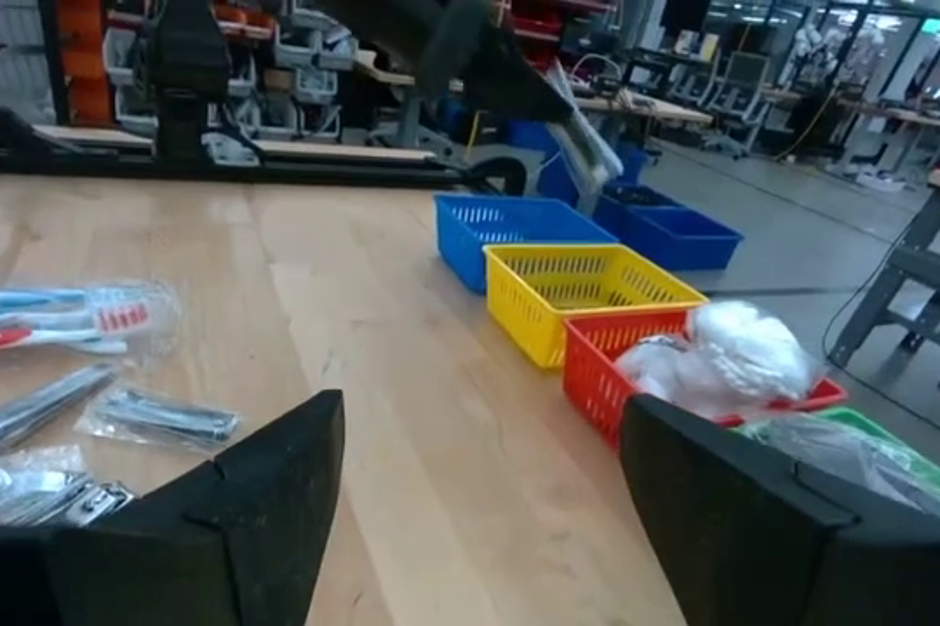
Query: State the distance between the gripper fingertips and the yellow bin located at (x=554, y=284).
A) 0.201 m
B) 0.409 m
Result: B) 0.409 m
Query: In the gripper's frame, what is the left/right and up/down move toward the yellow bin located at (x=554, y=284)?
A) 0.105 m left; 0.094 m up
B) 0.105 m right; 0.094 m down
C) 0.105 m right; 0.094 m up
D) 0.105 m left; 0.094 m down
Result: B) 0.105 m right; 0.094 m down
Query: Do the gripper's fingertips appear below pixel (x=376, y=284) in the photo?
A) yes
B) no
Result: A) yes
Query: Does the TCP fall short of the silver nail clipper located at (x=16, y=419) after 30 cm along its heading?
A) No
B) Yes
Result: A) No
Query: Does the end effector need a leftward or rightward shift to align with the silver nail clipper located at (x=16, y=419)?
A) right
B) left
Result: B) left
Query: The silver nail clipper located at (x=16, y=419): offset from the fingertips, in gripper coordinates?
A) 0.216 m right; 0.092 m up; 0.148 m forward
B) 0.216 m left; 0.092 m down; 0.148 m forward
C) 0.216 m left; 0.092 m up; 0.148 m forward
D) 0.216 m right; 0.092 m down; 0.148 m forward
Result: B) 0.216 m left; 0.092 m down; 0.148 m forward
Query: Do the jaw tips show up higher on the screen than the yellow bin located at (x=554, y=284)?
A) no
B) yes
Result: A) no
